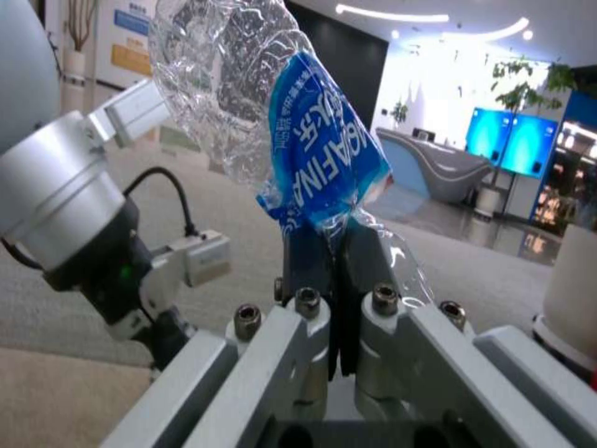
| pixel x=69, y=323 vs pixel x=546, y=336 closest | Pixel x=69, y=323. |
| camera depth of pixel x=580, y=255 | 1.30 meters. |
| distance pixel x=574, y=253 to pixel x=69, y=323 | 1.93 meters. |
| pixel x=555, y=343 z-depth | 1.38 meters. |
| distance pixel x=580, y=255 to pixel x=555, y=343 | 0.33 meters. |
